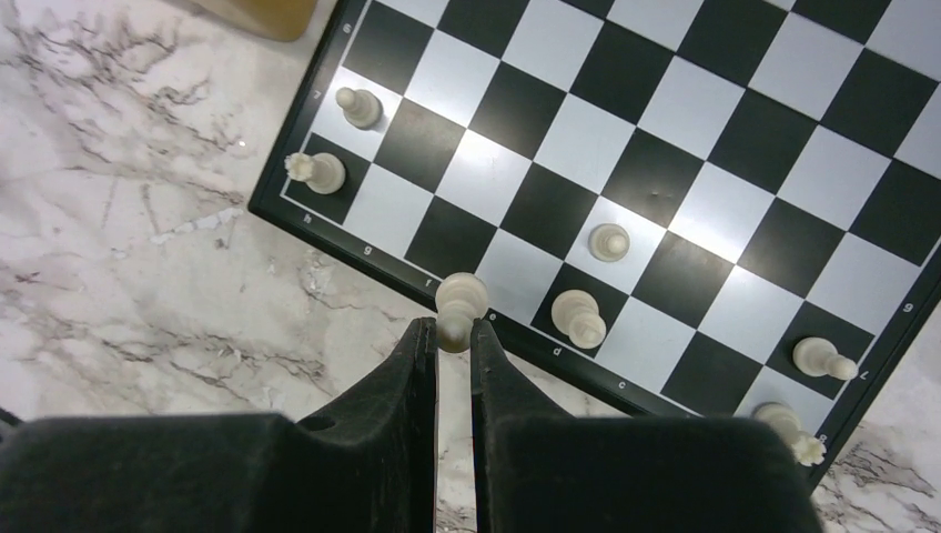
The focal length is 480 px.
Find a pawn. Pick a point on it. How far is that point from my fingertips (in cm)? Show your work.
Where the fingertips would meet: pixel (456, 330), depth: about 14.9 cm
Pawn: pixel (361, 106), depth: about 20.0 cm
Ahead = object depth - fingertip depth = 20.0 - 14.9 = 5.1 cm
Right of the fingertips: about -4.1 cm
Down from the fingertips: about -8.7 cm
Total distance = sqrt(ahead^2 + right^2 + down^2) = sqrt(5.1^2 + (-4.1)^2 + (-8.7)^2) = 10.9 cm
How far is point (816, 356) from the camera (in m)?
0.192
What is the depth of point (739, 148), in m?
0.195
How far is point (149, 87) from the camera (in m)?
0.241
